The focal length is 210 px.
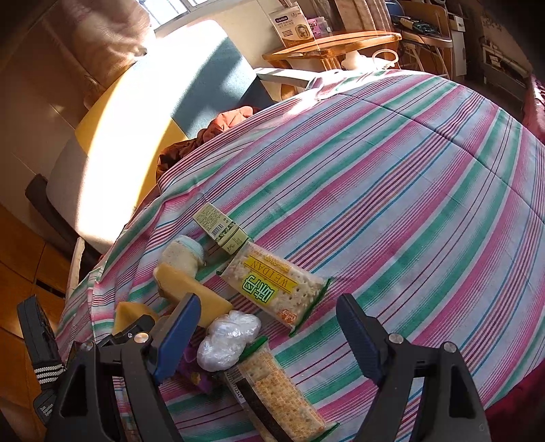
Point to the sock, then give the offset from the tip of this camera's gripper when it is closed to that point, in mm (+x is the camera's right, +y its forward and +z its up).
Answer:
(182,253), offset (-100, 98, 18)

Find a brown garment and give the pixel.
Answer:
(221, 125)

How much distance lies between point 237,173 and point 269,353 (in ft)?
0.848

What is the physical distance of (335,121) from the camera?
28.6 cm

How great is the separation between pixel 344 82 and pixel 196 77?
1.816 feet

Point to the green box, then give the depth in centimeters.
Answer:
(221,231), 22.4 centimeters

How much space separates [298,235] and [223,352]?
13.5 cm

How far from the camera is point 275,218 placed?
242mm

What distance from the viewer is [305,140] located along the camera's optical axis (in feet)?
0.953

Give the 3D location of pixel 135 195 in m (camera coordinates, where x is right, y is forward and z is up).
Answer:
(-0.584, 0.774, 0.185)

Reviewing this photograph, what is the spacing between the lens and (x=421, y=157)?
0.635ft

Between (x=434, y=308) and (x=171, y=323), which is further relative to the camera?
(x=434, y=308)

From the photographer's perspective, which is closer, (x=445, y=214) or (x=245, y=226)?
(x=445, y=214)

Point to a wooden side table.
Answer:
(330, 44)

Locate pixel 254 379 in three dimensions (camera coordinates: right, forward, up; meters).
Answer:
(-0.011, 0.138, -0.113)

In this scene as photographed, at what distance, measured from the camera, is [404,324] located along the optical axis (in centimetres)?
13.2

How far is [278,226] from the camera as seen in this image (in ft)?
0.770

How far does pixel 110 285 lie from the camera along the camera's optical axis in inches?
13.47

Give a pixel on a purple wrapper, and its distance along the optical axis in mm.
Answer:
(193, 370), 162 mm

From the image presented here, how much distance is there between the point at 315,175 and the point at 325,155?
0.040m

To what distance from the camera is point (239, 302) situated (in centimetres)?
20.9

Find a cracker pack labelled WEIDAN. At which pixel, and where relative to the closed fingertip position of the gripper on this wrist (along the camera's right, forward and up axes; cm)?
(276,282), offset (0.6, 5.3, -0.3)

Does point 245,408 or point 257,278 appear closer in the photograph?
point 245,408
